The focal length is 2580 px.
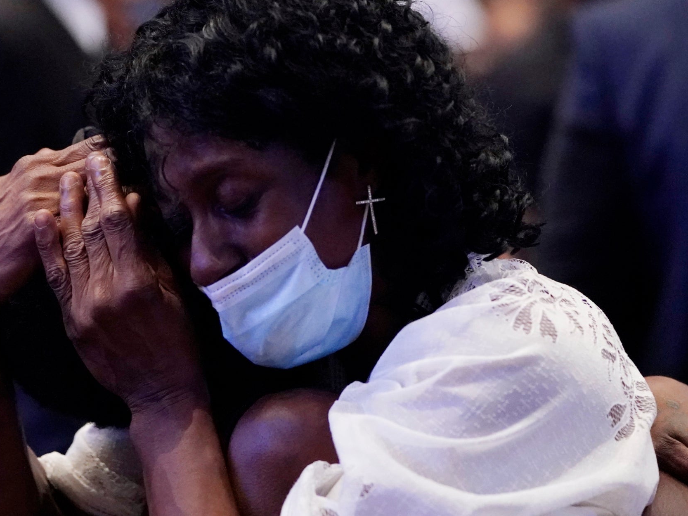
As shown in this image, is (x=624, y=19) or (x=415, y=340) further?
(x=624, y=19)

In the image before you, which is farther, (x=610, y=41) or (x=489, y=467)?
(x=610, y=41)

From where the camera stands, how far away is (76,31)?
7372 mm

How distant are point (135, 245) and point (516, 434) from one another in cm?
66

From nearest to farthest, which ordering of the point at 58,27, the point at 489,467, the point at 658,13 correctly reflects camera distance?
the point at 489,467
the point at 658,13
the point at 58,27

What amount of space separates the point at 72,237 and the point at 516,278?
567mm

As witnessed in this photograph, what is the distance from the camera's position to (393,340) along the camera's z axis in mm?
3027

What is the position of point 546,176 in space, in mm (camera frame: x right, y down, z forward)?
(485, -195, 6194)

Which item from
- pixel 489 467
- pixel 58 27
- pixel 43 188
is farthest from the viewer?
pixel 58 27

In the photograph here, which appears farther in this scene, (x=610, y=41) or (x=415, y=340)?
(x=610, y=41)

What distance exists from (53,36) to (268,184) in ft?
12.9

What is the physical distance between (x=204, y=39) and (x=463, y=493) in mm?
696

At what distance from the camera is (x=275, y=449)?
2.92 m

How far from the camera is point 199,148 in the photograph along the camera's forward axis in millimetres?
3012

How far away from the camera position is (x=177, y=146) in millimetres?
3050

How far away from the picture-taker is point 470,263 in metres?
3.24

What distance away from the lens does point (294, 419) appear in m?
2.92

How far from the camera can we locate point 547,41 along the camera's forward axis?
24.5 ft

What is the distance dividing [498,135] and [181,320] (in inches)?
19.4

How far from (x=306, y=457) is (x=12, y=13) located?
4091 millimetres

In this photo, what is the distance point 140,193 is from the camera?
10.7 feet

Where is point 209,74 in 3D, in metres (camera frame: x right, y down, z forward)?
(-0.15, -0.21, 2.95)

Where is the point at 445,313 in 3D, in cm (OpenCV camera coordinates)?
(11, 6, 288)
